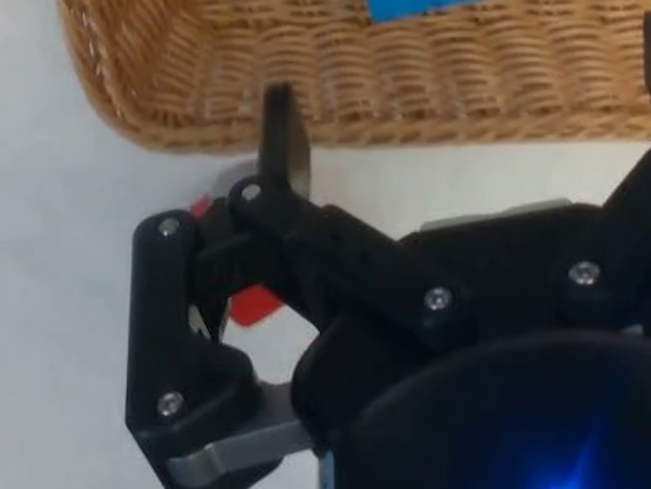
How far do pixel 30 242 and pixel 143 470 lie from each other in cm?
18.5

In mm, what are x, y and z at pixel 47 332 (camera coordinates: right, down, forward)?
(-152, 48, 548)

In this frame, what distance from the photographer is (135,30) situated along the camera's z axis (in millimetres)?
378

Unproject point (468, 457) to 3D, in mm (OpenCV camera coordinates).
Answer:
(16, 24, 111)

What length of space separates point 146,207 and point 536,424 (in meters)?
0.396

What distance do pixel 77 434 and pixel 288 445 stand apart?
0.478 m

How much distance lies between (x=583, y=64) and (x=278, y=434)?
0.920 ft

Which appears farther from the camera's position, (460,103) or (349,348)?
(460,103)

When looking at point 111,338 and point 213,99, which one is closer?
point 213,99

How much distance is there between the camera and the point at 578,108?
0.376 m

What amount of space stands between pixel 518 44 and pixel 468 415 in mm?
305

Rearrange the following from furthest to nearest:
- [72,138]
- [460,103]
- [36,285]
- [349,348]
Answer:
[36,285]
[72,138]
[460,103]
[349,348]

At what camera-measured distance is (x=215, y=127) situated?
0.381 meters

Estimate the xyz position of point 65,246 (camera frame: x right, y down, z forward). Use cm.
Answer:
(-13.2, 0.1, 50.9)

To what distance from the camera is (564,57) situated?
392 mm

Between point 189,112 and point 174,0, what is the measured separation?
49 mm

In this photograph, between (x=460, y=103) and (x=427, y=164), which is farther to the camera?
(x=427, y=164)

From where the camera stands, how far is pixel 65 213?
0.495 metres

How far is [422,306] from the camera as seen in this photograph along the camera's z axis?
13.7 cm

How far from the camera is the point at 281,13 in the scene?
0.406 m

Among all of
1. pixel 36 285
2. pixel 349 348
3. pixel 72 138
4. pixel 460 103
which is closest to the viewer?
pixel 349 348

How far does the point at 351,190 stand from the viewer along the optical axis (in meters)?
0.482

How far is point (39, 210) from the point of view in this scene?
0.494 meters
